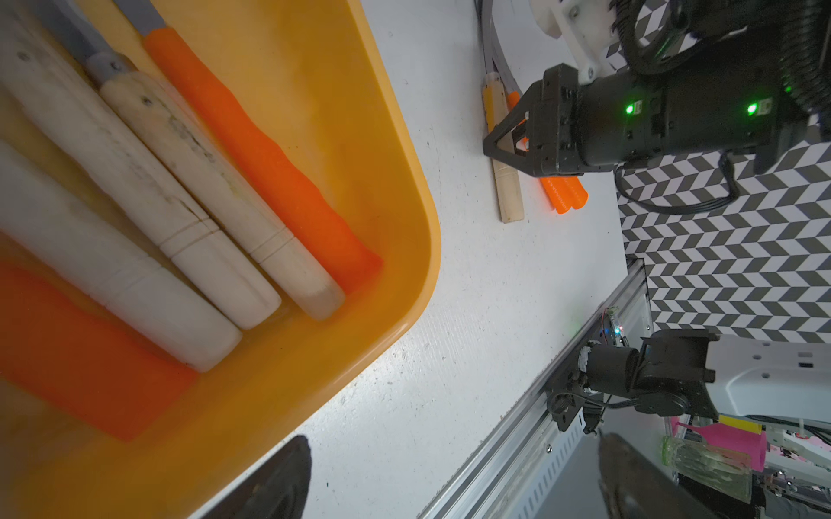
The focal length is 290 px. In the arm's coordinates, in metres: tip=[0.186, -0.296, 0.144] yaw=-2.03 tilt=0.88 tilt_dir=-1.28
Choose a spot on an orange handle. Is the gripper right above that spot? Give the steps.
Orange handle: at (278, 181)
Going straight down, the gripper lands at: (306, 368)
Offset right in the image ≈ -0.029 m
Offset up in the image ≈ 0.099 m
Image right, in the arm's axes = (cos(yaw), sin(yaw)) = (cos(-2.03), sin(-2.03)) = (-0.443, -0.896)
Image up, in the arm's axes = (-sin(yaw), cos(yaw)) = (0.896, -0.443)
Move = offset right * image right + offset up * image up = -0.029 * (-0.443, -0.896) + 0.099 * (0.896, -0.443) = (0.102, -0.018) m
Target = tip + move = (0.186, -0.296) + (0.102, -0.018) = (0.288, -0.314) m
Distance to move = sqrt(0.102^2 + (-0.018)^2) = 0.104 m
Lined up (within 0.02 m)? 0.104 >= 0.02, so no
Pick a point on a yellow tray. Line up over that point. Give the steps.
Yellow tray: at (292, 55)
Going straight down, the gripper lands at: (306, 368)
Offset right in the image ≈ -0.023 m
Offset up in the image ≈ 0.168 m
Image right, in the arm's axes = (cos(yaw), sin(yaw)) = (cos(-2.03), sin(-2.03)) = (-0.443, -0.896)
Image up, in the arm's axes = (-sin(yaw), cos(yaw)) = (0.896, -0.443)
Move = offset right * image right + offset up * image up = -0.023 * (-0.443, -0.896) + 0.168 * (0.896, -0.443) = (0.161, -0.054) m
Target = tip + move = (0.186, -0.296) + (0.161, -0.054) = (0.347, -0.350) m
Distance to move = sqrt(0.161^2 + (-0.054)^2) = 0.170 m
Lined up before moving (within 0.02 m)? 0.170 >= 0.02, so no
